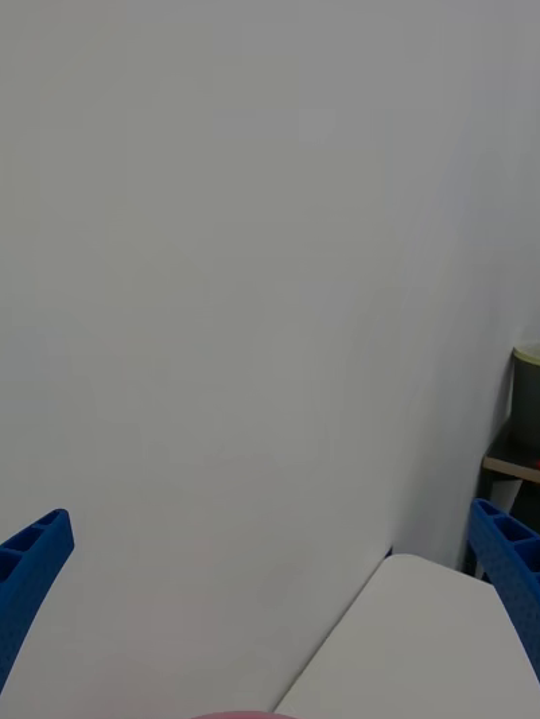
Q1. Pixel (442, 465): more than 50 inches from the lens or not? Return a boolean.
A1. False

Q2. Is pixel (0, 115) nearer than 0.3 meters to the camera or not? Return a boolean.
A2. True

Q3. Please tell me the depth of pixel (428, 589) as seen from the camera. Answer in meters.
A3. 0.66 meters.

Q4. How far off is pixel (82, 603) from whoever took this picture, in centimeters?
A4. 27 centimeters.

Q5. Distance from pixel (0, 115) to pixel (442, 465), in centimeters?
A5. 86 centimeters.

